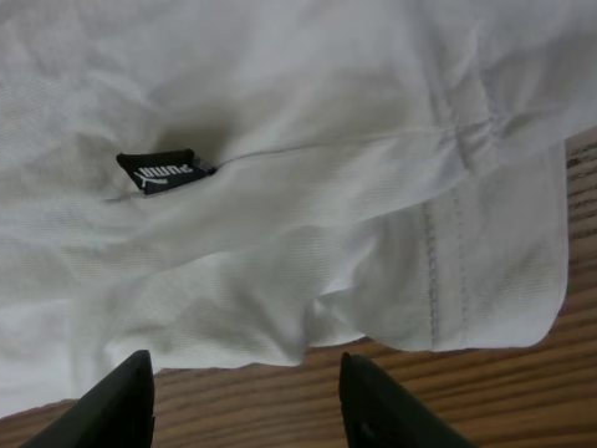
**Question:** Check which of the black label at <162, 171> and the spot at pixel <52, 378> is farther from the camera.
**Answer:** spot at pixel <52, 378>

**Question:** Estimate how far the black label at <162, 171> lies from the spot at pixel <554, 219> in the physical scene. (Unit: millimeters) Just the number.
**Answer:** 99

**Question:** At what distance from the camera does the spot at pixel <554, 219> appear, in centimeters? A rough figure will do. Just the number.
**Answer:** 11

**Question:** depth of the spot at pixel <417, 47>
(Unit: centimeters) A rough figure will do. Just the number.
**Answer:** 9

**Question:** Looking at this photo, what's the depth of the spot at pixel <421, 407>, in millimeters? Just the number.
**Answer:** 69

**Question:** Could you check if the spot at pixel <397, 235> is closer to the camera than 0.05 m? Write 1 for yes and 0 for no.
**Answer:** 0

